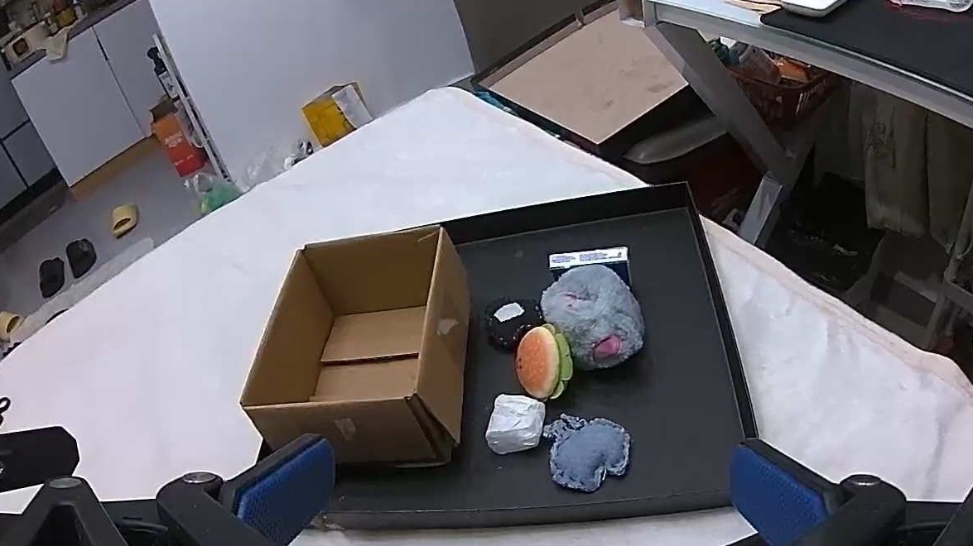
Seen from the camera, which is farther off, the cardboard box at (363,346) or the black tray? Reply in plain English.
The cardboard box, it's more distant.
What is the distance between the cardboard box at (363,346) and the toy hamburger at (543,361), measured point to point? Reply in plain English.
They're about 0.198 m apart.
From this photo, how wide is the grey-blue plush toy at (589,304)? Reply in plain English.
Maybe 0.068 m.
Camera-to-toy hamburger at (543,361) range? Reply in plain English.
It's roughly 0.497 m from the lens.
Estimate the distance from the camera to the grey-blue plush toy at (589,304). Reply in plain English.
The camera is 0.504 m from the grey-blue plush toy at (589,304).
